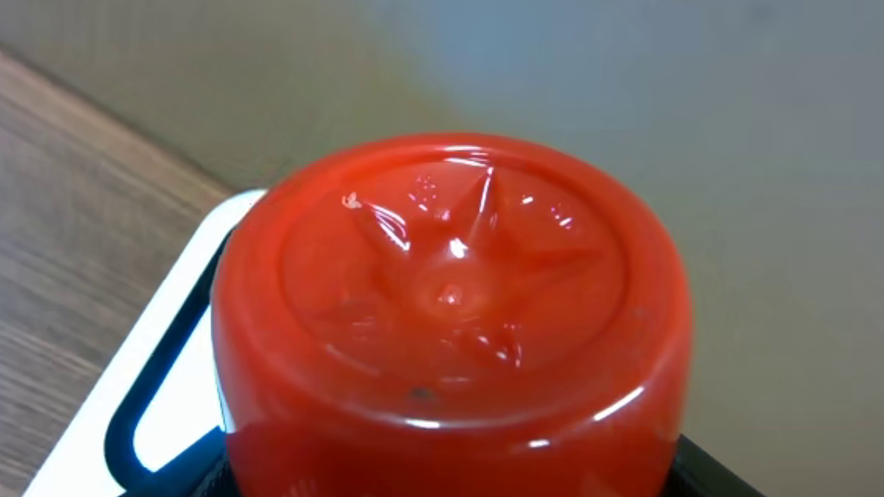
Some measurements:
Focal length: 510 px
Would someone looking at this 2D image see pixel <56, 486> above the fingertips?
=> no
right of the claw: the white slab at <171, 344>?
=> no
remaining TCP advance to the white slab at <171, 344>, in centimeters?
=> 4.4 cm
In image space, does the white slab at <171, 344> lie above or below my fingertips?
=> above
